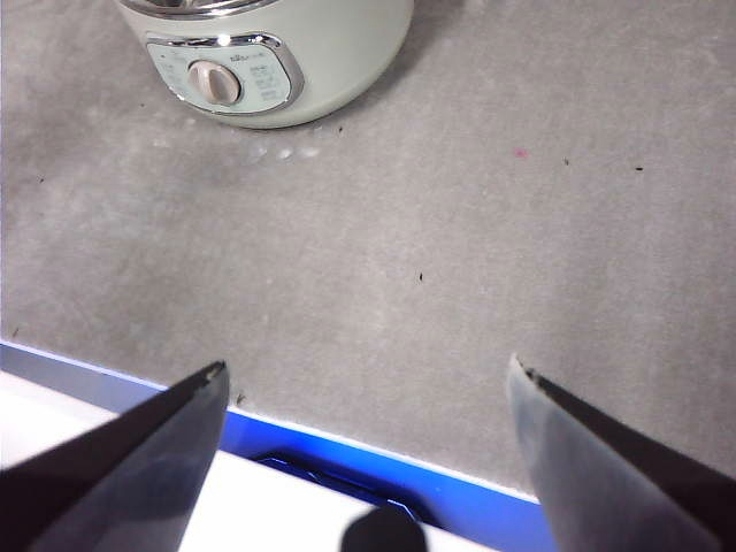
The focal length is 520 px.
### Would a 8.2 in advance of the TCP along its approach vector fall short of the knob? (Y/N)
Y

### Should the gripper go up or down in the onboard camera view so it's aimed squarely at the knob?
Up

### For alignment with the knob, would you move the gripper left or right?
Left

